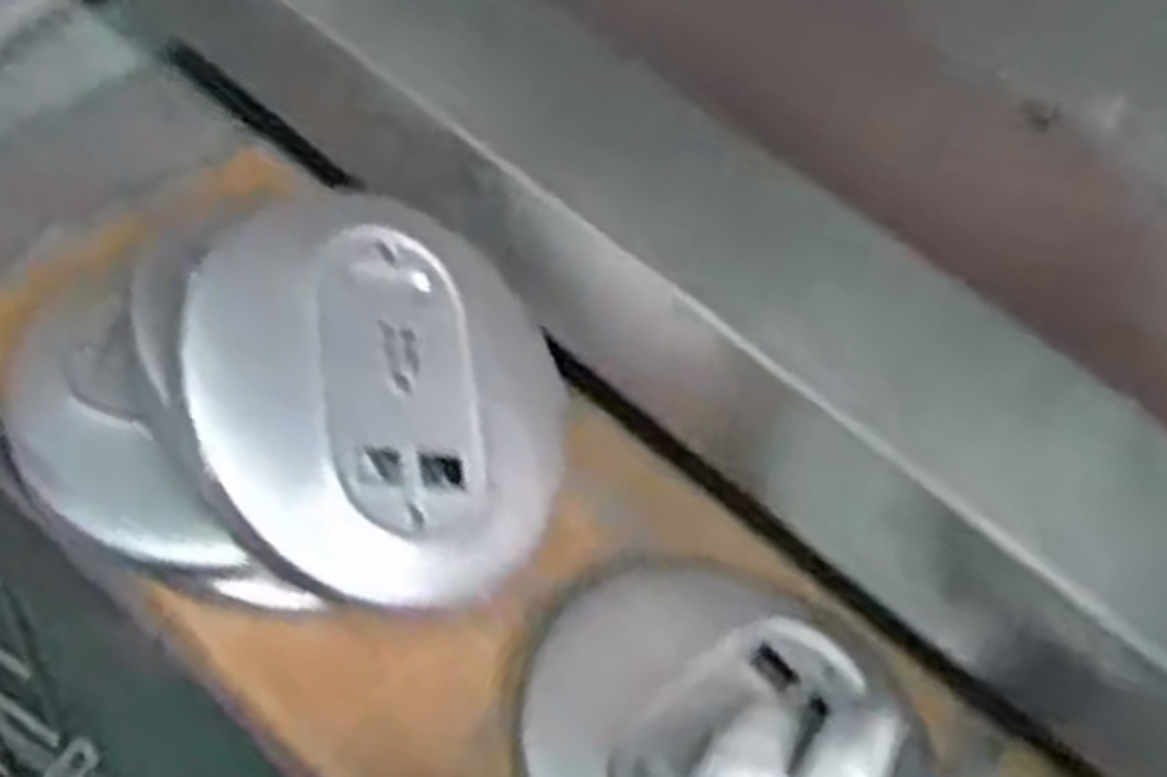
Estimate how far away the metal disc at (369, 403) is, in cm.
46.3
